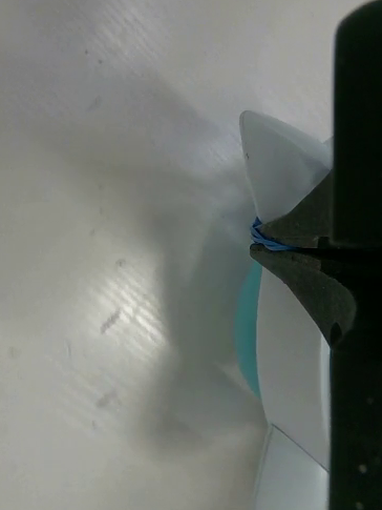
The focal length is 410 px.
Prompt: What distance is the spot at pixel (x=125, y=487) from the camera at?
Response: About 8.2 inches

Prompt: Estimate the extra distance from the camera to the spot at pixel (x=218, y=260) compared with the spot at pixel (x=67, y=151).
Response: About 1.3 inches

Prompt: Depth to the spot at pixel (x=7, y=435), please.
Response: About 7.2 inches

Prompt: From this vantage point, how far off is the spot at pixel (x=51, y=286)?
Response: About 7.3 inches

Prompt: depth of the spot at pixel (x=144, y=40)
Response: About 7.6 inches

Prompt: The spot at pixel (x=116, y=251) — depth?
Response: About 7.7 inches

